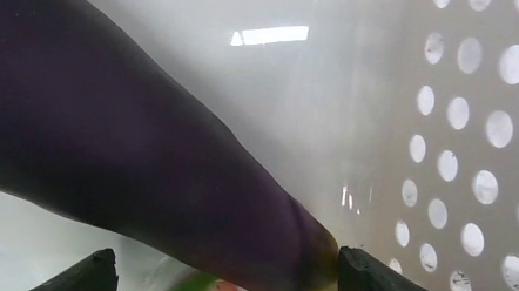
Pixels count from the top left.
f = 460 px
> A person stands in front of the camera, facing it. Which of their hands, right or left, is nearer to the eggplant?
right
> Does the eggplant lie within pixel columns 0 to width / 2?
yes
